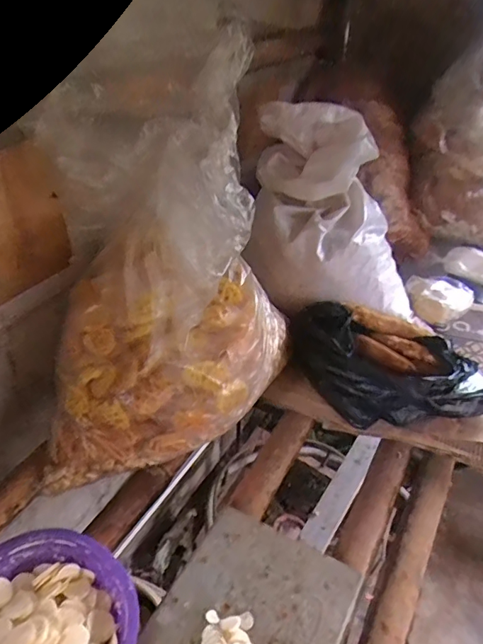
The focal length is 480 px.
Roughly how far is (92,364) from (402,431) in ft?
1.659

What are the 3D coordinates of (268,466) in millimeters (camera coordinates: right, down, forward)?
(41, 225, 753)

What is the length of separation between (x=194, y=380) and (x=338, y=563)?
0.303 m

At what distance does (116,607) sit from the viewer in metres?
0.575

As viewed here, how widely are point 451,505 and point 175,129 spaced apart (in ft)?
5.290

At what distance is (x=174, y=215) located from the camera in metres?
0.627

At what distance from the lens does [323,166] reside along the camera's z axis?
96.2 cm

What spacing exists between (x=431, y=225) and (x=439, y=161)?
218 mm

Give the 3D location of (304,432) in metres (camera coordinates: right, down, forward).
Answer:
(0.107, 0.188, 0.824)

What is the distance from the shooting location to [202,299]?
2.114ft

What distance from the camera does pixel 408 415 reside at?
797mm

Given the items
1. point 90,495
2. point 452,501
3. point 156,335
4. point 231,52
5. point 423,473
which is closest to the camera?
point 231,52

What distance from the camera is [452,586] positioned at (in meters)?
1.570

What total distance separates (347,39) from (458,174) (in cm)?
59.3

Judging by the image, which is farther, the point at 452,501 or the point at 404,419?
the point at 452,501

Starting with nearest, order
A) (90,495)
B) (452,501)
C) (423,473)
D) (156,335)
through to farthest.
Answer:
(156,335), (423,473), (90,495), (452,501)

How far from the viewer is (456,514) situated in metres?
1.658

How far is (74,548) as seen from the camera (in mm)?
596

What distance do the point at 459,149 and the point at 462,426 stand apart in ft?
2.557

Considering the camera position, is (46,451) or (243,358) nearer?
(243,358)

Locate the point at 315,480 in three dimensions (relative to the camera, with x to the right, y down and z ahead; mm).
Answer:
(277, 592, 1812)

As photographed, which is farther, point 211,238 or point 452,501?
point 452,501

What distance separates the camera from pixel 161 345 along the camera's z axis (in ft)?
2.167
